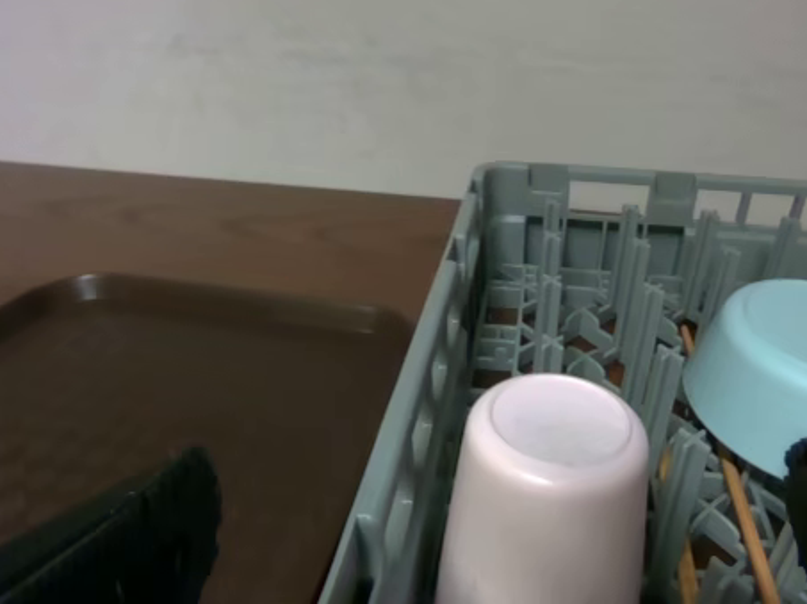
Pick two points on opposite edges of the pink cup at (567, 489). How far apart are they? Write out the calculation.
True size ≈ 5.7 cm
Opposite edges: (453, 489), (647, 489)
Size in the image = 647 - 453 = 194 px
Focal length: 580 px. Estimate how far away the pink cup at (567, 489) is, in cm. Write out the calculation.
Distance from the camera = focal length · true size / size in the image = 580 · 5.7 / 194 = 17.0 cm
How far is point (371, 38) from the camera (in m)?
0.553
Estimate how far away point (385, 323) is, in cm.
41.1
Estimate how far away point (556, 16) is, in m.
0.519
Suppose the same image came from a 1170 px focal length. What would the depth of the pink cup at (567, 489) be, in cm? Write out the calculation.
Distance from the camera = focal length · true size / size in the image = 1170 · 5.7 / 194 = 34.4 cm
